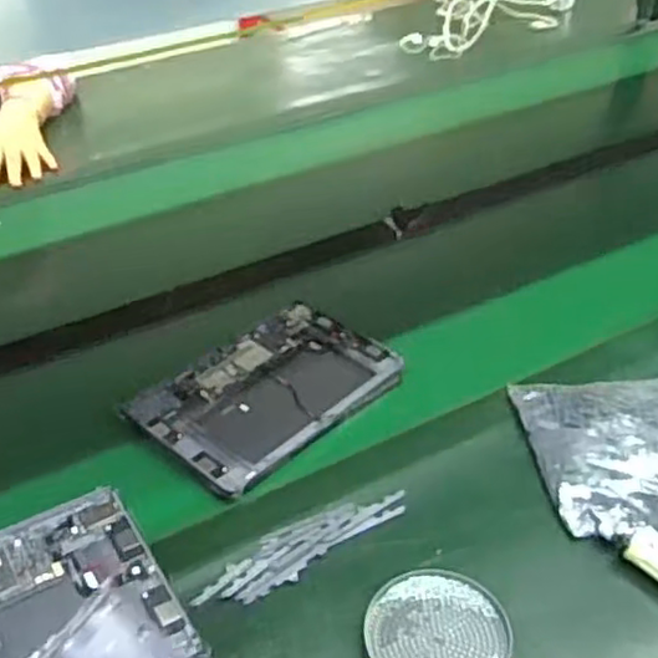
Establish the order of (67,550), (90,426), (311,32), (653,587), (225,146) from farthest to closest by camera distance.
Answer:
1. (311,32)
2. (225,146)
3. (90,426)
4. (653,587)
5. (67,550)

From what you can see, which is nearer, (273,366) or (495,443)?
(495,443)

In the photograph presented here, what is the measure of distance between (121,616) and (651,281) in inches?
29.53

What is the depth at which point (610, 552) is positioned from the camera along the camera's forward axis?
0.674 metres

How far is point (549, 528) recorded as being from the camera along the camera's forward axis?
69.2 centimetres

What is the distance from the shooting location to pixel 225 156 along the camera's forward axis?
125.8cm

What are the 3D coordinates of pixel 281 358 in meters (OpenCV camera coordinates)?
(-0.049, 0.033, 0.849)

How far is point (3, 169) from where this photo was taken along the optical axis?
1.130 meters

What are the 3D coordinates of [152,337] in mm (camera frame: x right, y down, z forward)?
(-234, 14, 1079)

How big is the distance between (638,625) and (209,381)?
461 millimetres

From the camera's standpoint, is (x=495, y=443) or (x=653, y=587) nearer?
(x=653, y=587)

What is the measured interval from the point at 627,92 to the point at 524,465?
109.5cm

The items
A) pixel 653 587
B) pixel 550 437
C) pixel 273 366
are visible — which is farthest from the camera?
pixel 273 366

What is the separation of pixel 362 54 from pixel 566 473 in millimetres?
1015

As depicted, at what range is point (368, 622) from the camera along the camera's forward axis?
61.1 centimetres

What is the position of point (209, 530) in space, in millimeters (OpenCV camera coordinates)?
(-102, 173, 671)

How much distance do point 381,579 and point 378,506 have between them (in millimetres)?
71

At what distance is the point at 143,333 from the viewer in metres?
1.072

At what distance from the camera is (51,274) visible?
56.93 inches

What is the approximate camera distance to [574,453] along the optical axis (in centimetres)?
73.2

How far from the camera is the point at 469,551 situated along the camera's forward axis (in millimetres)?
675

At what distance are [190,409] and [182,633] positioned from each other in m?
0.296

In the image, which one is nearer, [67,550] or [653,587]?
[67,550]
